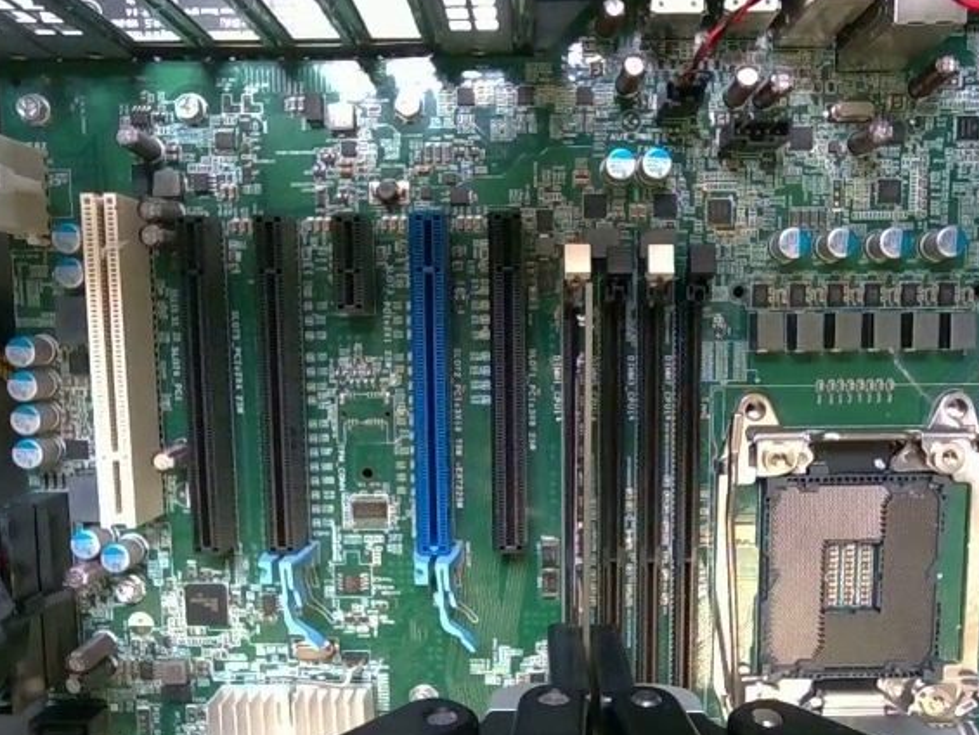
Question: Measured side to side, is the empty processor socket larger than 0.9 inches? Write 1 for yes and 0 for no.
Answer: 1

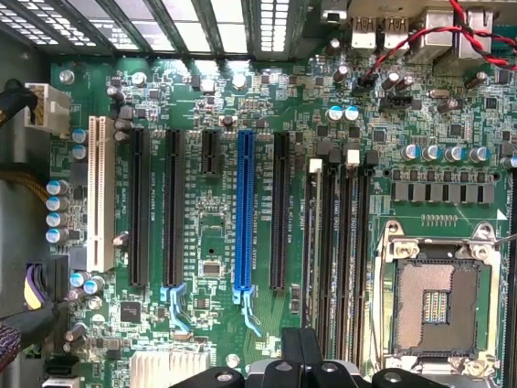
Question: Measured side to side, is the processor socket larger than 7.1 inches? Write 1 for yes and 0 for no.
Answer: 0

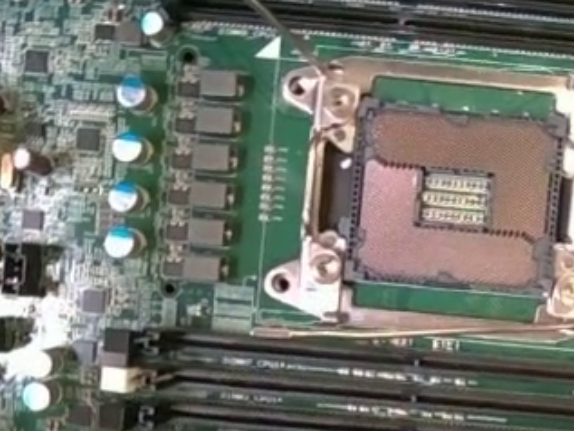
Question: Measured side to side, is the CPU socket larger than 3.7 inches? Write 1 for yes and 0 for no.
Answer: 0

